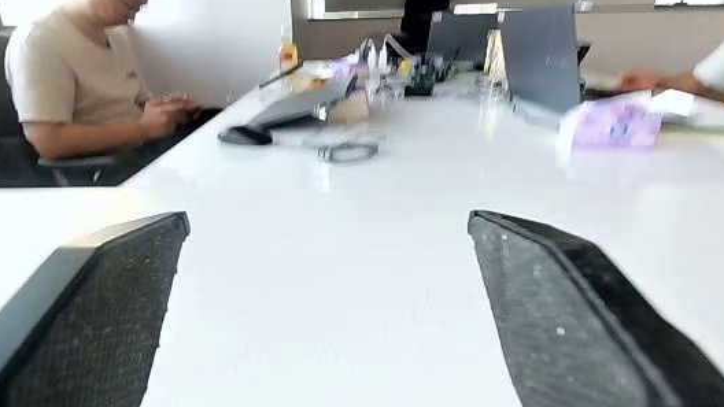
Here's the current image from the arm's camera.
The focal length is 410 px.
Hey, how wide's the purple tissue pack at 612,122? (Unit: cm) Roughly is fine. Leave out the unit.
8
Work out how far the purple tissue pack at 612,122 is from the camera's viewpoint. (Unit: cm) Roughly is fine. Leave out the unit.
64
